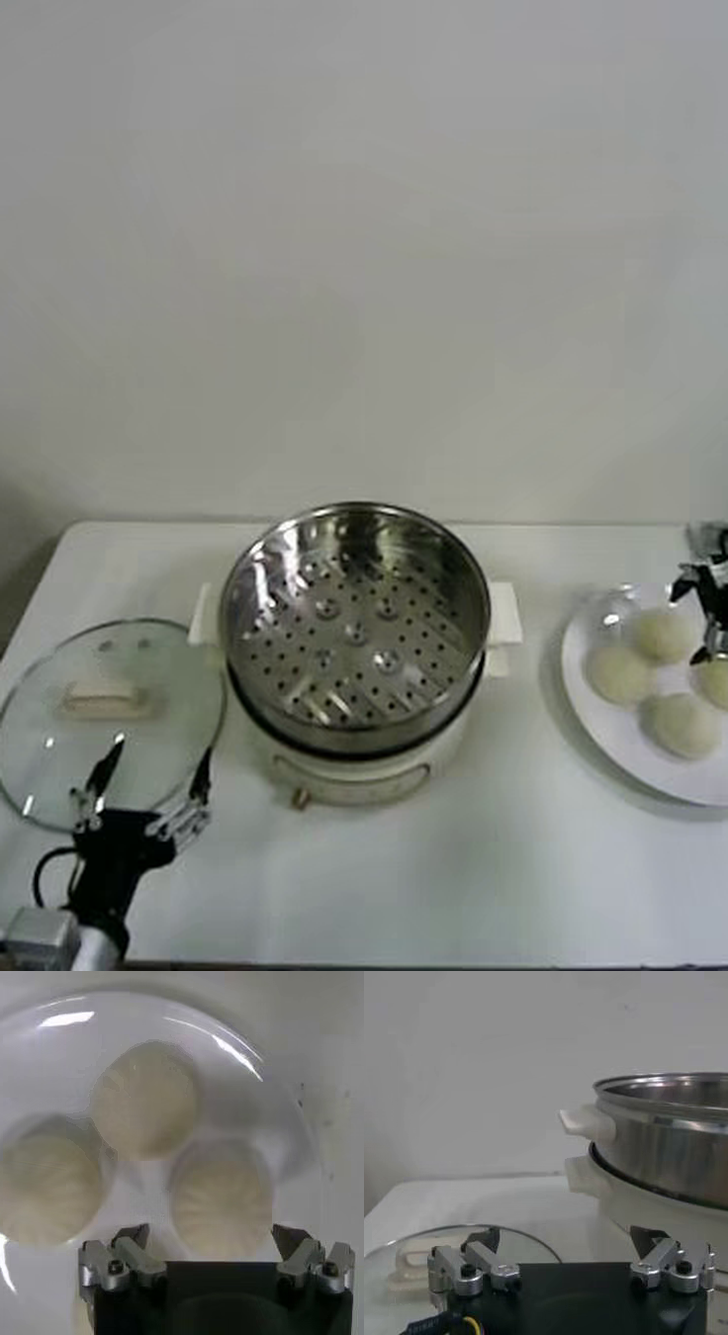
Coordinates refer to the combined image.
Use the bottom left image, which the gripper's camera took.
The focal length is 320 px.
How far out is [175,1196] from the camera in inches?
10.04

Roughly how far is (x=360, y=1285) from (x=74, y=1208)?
0.850 feet

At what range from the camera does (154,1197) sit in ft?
0.856

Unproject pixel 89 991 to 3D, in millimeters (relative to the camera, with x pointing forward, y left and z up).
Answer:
(257, 72, 127)

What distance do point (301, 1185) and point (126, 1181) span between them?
0.147 metres

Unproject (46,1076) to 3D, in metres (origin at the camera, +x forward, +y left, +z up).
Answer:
(0.244, 0.100, 0.057)

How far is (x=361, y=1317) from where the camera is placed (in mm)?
286

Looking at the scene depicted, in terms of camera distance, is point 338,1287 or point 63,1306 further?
point 63,1306

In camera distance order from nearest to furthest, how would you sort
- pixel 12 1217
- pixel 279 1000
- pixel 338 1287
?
1. pixel 338 1287
2. pixel 12 1217
3. pixel 279 1000

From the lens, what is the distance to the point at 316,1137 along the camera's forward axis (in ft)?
0.917

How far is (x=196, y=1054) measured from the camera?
0.253m

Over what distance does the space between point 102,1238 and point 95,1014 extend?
168mm

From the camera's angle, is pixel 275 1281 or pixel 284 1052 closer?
pixel 275 1281

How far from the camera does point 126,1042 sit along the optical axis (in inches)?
9.72

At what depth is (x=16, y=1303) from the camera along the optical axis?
24.8cm

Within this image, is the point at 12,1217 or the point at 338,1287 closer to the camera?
the point at 338,1287

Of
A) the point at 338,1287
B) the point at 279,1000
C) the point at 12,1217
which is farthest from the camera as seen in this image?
the point at 279,1000

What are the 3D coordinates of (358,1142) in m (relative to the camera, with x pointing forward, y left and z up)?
(0.285, -0.160, 0.009)

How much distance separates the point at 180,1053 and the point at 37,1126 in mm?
121

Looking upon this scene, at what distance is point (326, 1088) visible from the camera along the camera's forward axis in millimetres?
281

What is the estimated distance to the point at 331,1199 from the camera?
282 millimetres

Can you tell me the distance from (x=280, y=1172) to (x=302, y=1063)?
0.097m

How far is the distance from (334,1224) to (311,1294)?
0.163 metres
